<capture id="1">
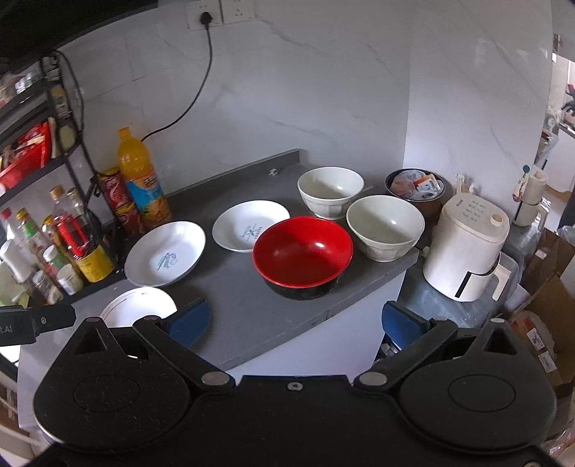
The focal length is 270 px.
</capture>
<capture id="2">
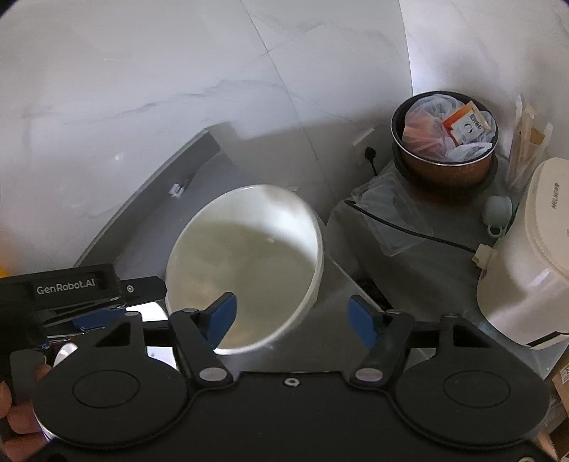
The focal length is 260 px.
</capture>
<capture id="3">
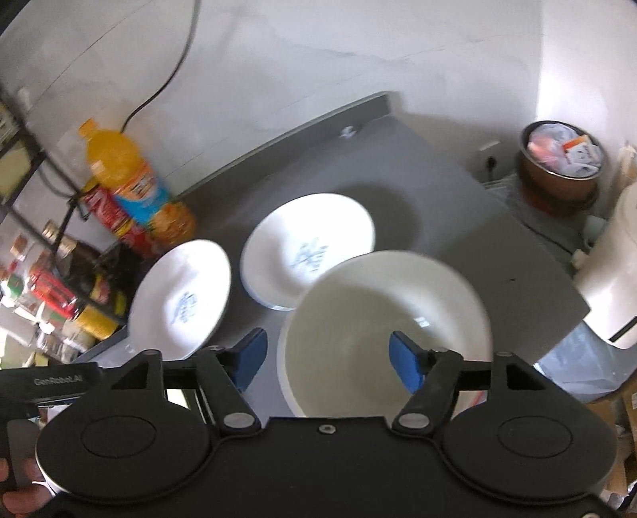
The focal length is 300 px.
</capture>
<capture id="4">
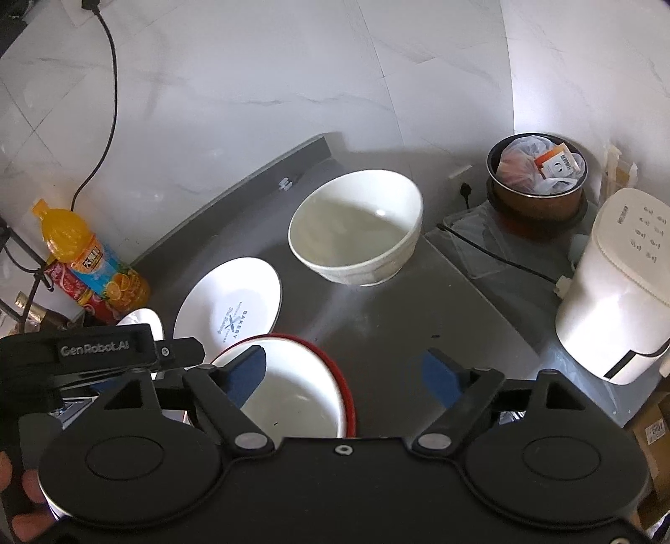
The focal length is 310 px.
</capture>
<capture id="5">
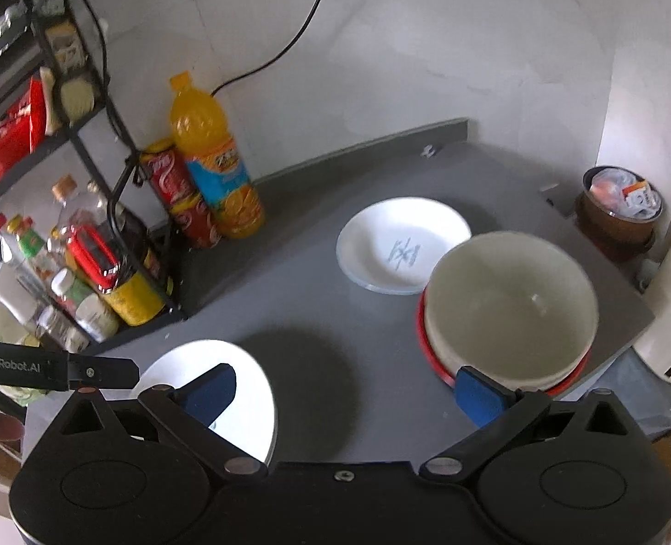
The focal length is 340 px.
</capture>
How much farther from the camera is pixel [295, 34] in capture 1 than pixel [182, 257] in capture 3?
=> 14.9 centimetres
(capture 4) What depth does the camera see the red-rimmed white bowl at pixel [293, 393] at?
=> 27.7 centimetres
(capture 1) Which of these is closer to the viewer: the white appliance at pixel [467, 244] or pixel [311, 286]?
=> pixel [311, 286]
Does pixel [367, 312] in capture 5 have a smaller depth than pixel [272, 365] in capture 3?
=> no
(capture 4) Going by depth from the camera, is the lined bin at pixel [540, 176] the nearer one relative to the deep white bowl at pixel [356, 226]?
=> no
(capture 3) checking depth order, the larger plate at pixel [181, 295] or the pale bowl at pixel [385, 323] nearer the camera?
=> the pale bowl
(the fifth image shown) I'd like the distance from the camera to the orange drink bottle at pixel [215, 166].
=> 44.3 centimetres
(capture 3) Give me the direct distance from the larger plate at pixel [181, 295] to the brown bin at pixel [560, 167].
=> 78.0 centimetres
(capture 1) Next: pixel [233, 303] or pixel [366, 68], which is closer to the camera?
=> pixel [233, 303]
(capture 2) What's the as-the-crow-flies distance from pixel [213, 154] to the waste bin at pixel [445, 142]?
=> 41.7 centimetres
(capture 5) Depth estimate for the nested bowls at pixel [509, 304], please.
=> 29.8 centimetres
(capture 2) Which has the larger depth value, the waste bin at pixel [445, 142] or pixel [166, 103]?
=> the waste bin at pixel [445, 142]
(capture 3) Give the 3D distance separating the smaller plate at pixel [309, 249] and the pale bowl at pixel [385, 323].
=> 16.4 centimetres
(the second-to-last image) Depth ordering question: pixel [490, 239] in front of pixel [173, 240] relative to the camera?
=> no
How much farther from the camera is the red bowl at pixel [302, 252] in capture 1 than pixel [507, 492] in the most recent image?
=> 45.5 centimetres
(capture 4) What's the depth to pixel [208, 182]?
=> 49.5 centimetres
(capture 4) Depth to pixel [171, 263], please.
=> 53.2 centimetres
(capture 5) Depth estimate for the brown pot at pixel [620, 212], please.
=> 56.3 centimetres
